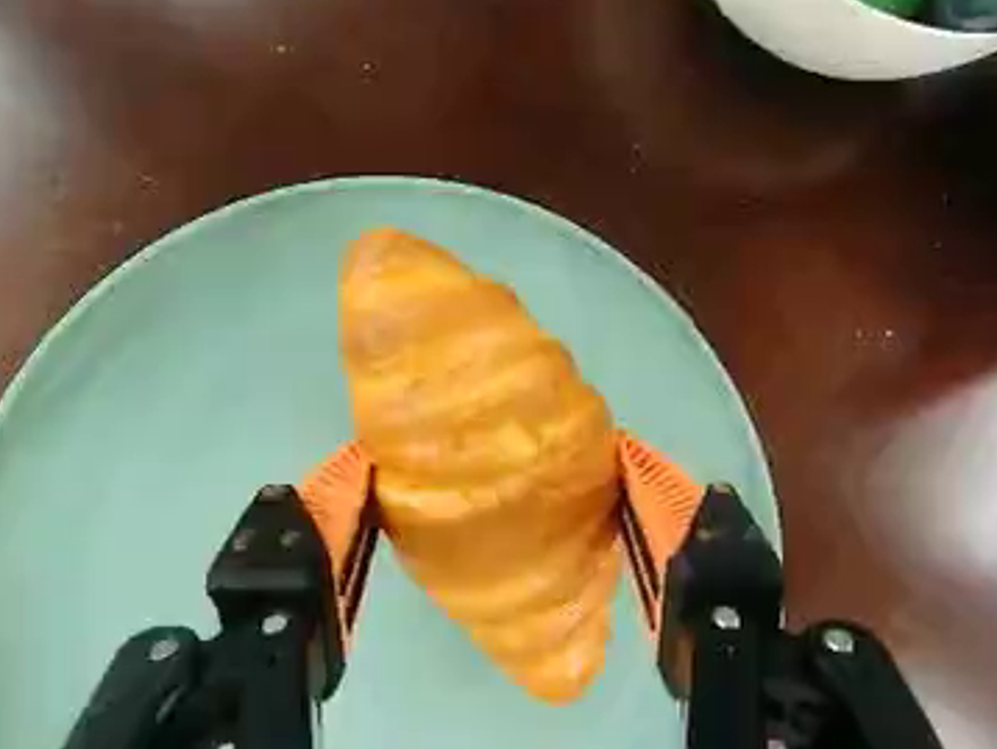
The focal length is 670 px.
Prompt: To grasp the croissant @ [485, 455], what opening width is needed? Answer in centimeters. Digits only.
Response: 6.3

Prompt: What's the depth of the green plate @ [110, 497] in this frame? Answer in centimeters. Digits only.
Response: 20.7

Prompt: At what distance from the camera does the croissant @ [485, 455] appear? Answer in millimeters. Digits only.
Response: 157

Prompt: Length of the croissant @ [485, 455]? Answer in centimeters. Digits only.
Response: 13.6

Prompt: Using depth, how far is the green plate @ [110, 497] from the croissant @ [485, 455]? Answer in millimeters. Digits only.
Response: 131

